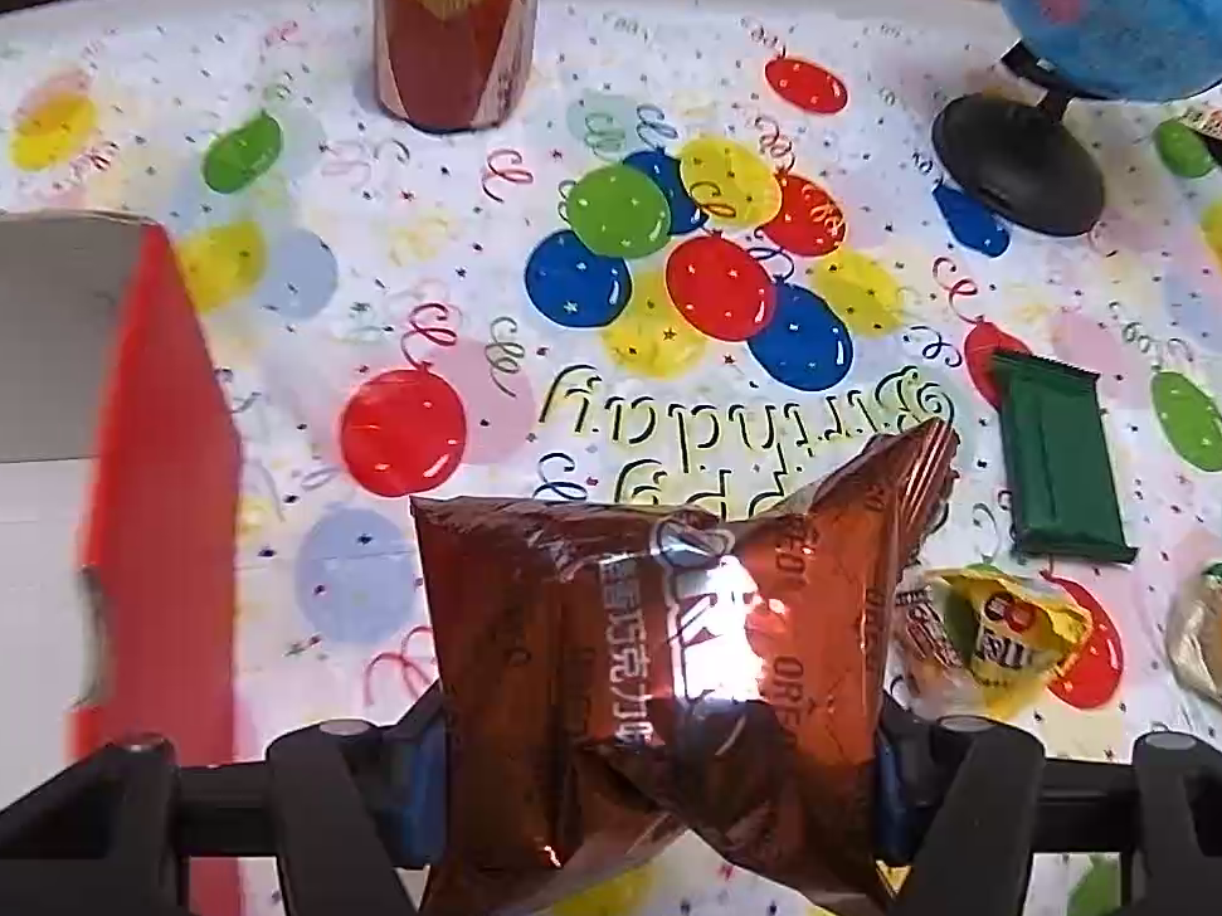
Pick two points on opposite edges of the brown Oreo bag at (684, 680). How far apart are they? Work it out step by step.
Actual size ≈ 5.8 cm
Endpoints: (440, 687), (884, 676)
Size in pixels = √((884 − 440)² + (687 − 676)²) = 444 px
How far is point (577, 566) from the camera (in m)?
0.12
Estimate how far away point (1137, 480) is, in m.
0.35
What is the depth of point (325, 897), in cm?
6.7
